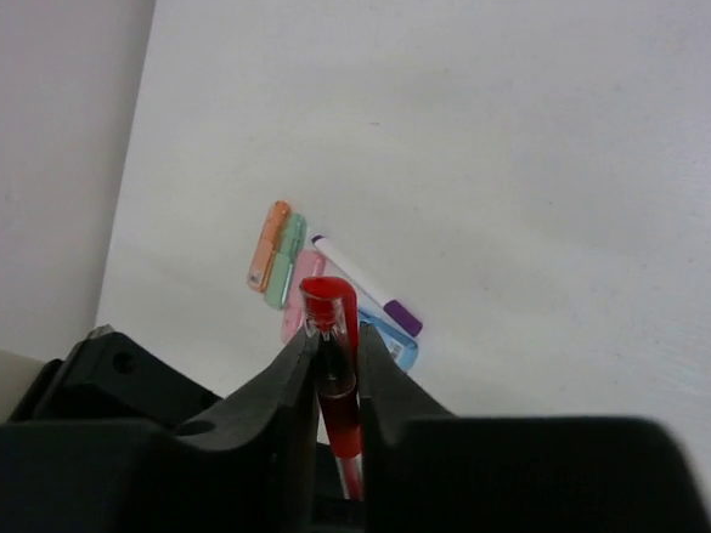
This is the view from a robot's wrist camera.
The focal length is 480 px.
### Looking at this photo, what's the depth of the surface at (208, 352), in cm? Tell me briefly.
49 centimeters, roughly.

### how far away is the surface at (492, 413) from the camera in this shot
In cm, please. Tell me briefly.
Depth: 31 centimeters.

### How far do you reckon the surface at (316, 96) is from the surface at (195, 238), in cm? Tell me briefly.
~21 centimeters

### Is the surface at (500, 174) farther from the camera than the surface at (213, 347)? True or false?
false

